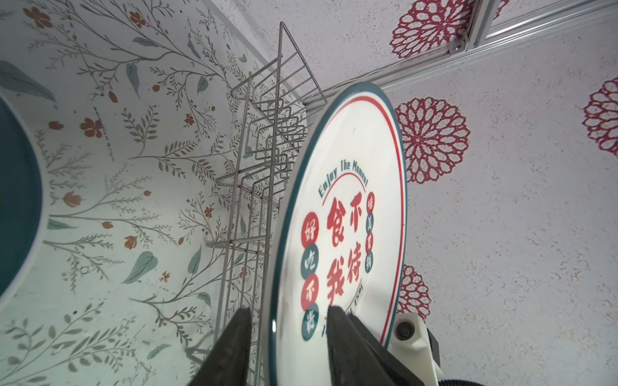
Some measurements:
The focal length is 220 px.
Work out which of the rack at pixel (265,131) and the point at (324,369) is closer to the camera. The point at (324,369).
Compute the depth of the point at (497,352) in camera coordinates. ~19.9 in.
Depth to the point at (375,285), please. ~8.4 in.
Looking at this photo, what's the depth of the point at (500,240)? ~20.5 in.
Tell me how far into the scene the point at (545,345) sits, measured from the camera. ~18.9 in.
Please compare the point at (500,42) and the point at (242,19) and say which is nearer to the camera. The point at (242,19).
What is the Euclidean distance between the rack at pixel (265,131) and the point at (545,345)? ~26.4 in.
